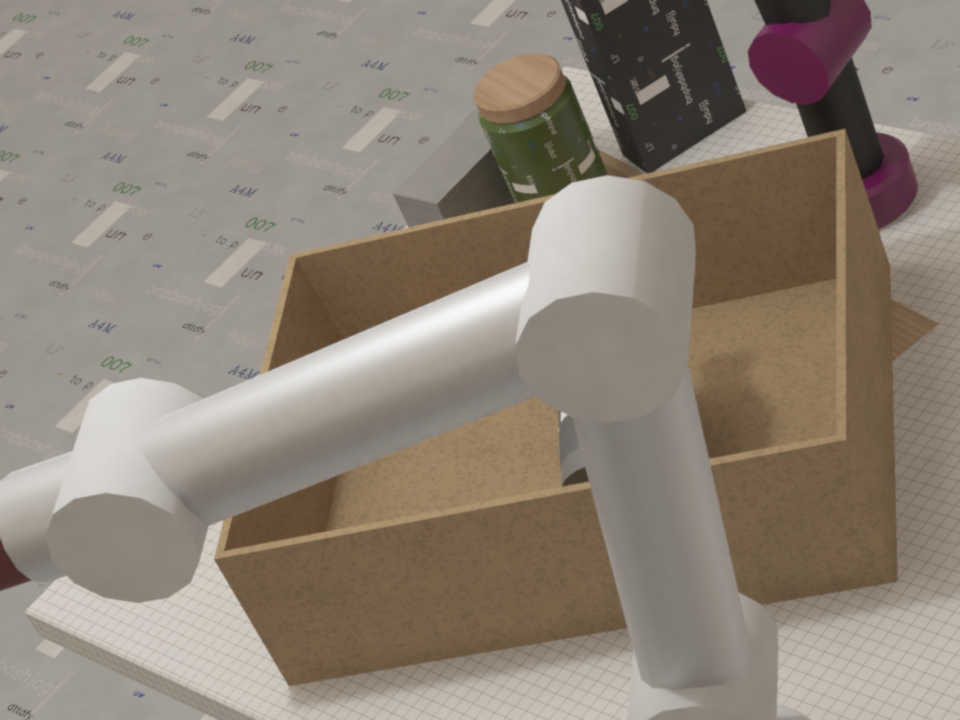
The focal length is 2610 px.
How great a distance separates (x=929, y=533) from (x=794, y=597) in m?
0.091

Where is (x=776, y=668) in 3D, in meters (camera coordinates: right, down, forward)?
(0.160, 0.167, 1.414)

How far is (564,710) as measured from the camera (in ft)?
5.194

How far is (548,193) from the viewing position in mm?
1926

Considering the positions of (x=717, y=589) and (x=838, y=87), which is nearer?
(x=717, y=589)

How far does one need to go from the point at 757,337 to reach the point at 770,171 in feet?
0.382

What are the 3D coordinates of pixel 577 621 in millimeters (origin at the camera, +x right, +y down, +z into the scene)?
(60, 162, 1618)

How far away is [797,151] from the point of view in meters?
1.727

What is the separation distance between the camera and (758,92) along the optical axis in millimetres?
3184

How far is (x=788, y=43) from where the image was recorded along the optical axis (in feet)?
5.684

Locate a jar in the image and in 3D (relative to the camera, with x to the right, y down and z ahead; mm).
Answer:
(536, 127), at (41, -168, 1890)

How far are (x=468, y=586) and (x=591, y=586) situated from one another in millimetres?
76

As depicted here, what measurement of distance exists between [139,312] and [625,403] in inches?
84.25

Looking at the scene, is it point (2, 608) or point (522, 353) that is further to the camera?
point (2, 608)

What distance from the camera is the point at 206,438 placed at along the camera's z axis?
1311 millimetres

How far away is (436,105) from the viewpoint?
3.420 metres

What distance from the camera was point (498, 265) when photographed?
1.818 meters
